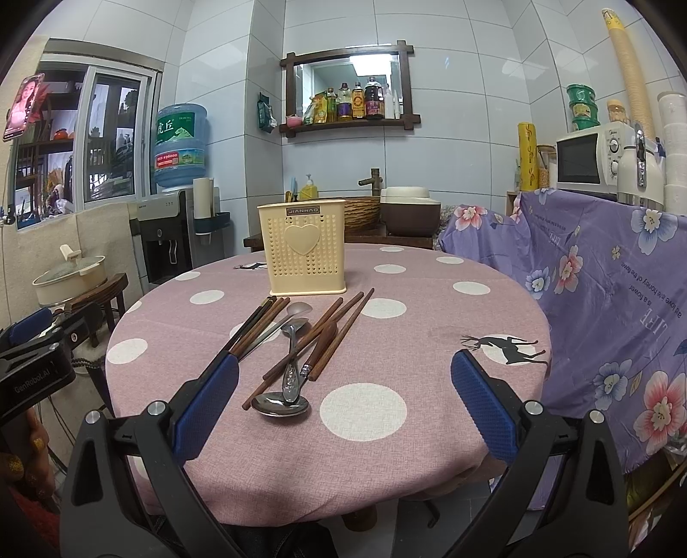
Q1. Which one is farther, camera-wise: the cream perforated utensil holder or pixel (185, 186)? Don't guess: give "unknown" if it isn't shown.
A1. As for the cream perforated utensil holder and pixel (185, 186), the farther away is pixel (185, 186).

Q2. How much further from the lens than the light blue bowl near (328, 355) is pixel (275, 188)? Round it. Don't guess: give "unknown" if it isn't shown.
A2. unknown

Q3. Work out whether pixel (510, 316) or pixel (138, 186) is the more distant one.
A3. As for pixel (510, 316) and pixel (138, 186), the farther away is pixel (138, 186).

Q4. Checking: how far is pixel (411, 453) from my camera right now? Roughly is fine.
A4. Relative to the camera, pixel (411, 453) sits at a depth of 151 millimeters.

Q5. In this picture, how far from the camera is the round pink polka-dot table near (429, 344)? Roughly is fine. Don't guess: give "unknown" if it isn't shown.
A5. The range from the camera to the round pink polka-dot table near (429, 344) is 286 millimeters.

